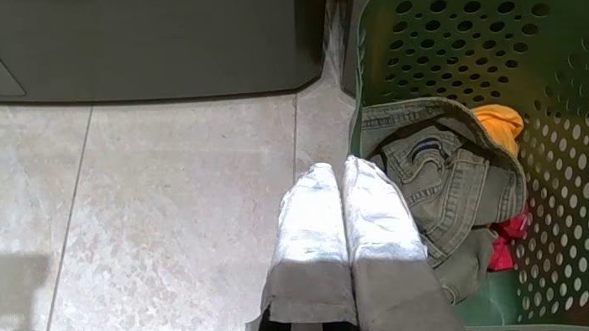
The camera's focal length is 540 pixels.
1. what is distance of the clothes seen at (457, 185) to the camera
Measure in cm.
65.1
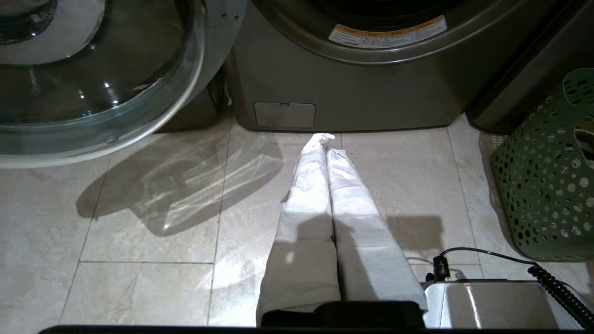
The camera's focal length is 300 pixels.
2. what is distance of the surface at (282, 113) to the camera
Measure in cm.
80.7
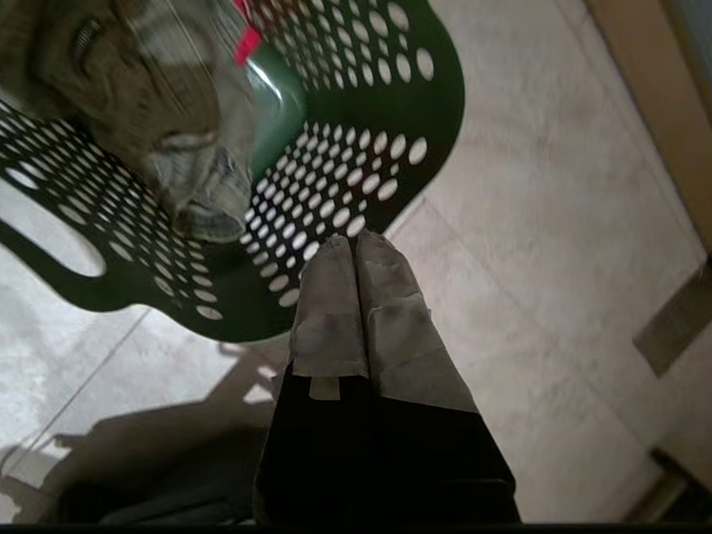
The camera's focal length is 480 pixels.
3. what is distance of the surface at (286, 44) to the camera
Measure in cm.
51.3
